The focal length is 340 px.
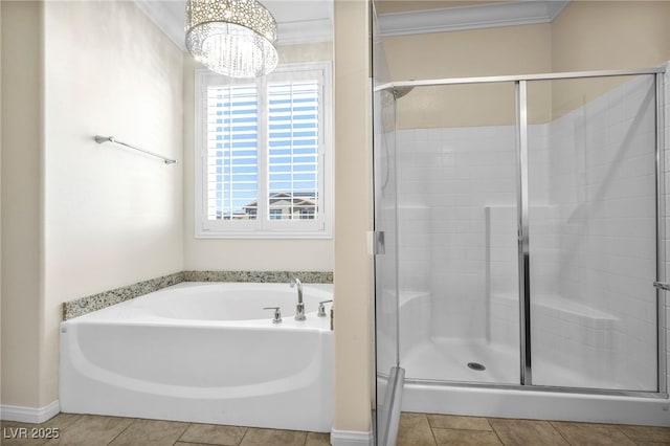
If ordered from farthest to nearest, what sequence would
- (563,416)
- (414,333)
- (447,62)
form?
(447,62) > (414,333) > (563,416)

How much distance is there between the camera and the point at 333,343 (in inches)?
57.9

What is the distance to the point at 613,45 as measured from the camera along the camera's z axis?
6.73 ft

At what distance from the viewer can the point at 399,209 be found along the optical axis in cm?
226

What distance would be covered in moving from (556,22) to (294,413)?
3114 mm

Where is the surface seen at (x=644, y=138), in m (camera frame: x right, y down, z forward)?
(1.61, -0.44, 1.75)

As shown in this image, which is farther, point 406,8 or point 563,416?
point 406,8

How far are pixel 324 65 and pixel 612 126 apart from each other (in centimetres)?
192

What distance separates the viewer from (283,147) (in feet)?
8.69

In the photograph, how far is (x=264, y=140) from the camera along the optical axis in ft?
8.75

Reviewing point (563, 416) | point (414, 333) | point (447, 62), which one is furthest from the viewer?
point (447, 62)

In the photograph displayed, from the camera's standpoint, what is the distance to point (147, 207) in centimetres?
239

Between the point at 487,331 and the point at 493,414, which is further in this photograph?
the point at 487,331

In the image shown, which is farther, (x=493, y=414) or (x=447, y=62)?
(x=447, y=62)

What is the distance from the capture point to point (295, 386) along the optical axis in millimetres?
1522

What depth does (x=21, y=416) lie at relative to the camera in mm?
1613

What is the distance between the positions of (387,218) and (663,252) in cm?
144

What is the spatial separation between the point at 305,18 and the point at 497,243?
2.15m

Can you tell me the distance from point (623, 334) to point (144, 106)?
327 cm

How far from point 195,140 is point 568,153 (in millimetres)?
2692

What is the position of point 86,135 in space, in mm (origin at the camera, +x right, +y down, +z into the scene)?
(-1394, -490, 1882)

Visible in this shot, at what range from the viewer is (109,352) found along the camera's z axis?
5.45 feet

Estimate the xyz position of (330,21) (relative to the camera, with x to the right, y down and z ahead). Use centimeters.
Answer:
(-4, -152, 254)
